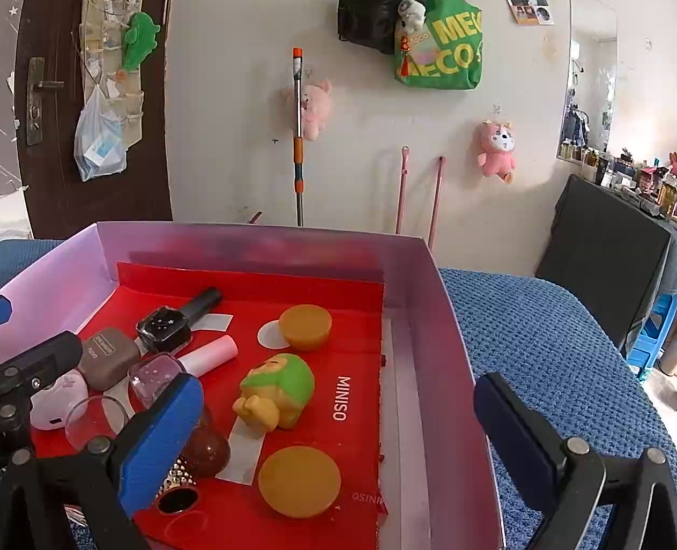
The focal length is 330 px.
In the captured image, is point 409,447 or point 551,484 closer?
point 551,484

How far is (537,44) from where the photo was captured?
913 millimetres

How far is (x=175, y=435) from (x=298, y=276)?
184 mm

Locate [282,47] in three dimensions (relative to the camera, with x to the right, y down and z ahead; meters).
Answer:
(-0.216, -0.885, 1.042)

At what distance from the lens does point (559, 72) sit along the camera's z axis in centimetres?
95.6

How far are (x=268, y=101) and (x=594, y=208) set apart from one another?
53.08 inches

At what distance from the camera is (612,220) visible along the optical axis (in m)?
0.862

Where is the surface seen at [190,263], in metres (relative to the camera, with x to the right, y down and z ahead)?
(-0.128, -0.010, 0.265)

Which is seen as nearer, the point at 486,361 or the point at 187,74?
the point at 486,361

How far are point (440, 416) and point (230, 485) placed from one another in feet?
0.365

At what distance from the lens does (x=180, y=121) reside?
3.974 ft

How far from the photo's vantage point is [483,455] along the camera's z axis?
0.092m

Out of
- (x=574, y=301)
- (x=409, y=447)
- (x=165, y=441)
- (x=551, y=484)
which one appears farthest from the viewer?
(x=574, y=301)

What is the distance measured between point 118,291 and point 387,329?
0.836 ft

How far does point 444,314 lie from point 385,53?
1212mm

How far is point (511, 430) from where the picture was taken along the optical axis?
76 millimetres

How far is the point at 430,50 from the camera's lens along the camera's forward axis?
2.895 ft

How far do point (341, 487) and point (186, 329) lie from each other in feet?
0.500

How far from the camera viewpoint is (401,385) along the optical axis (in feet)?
0.659

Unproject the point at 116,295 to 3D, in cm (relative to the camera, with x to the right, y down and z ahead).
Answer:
(-21.4, 1.8, 26.5)

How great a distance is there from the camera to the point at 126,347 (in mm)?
190

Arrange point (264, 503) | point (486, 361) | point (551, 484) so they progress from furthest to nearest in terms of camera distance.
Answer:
1. point (486, 361)
2. point (264, 503)
3. point (551, 484)

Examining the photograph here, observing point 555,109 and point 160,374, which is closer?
point 160,374
